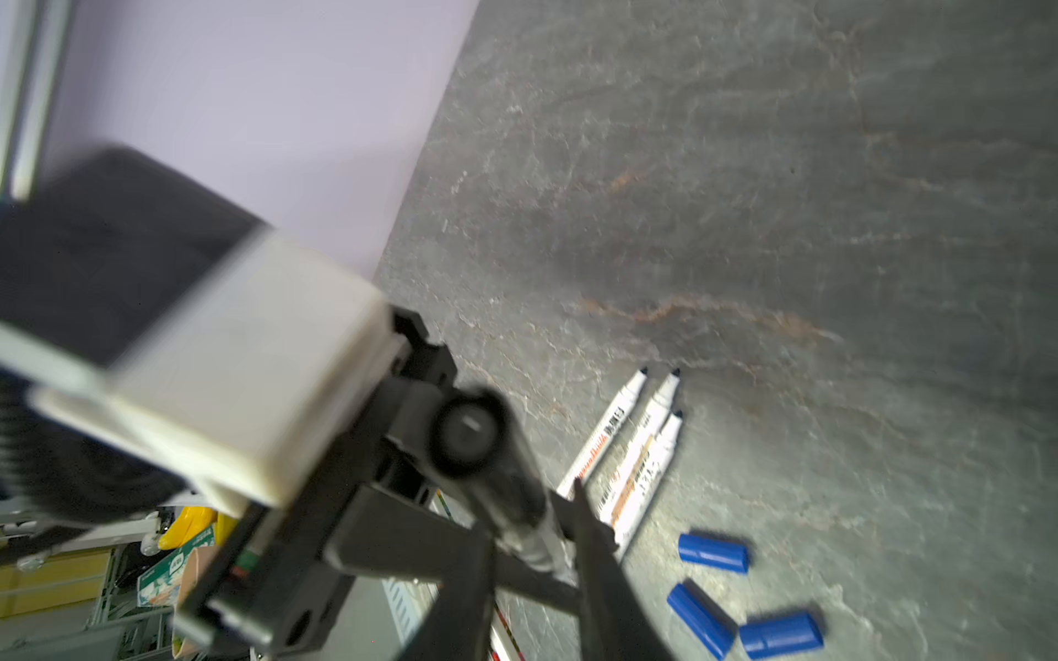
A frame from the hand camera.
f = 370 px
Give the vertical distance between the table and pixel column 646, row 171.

It's 0.0 inches up.

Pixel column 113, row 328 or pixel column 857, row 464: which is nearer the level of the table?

Pixel column 857, row 464 is lower.

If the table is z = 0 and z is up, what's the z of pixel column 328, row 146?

Its height is 4.5 inches.

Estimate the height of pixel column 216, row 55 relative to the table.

It's 10.0 inches up.

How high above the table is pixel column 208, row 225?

It's 9.5 inches up.

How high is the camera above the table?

The camera is at 9.6 inches.

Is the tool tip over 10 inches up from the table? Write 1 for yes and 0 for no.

0

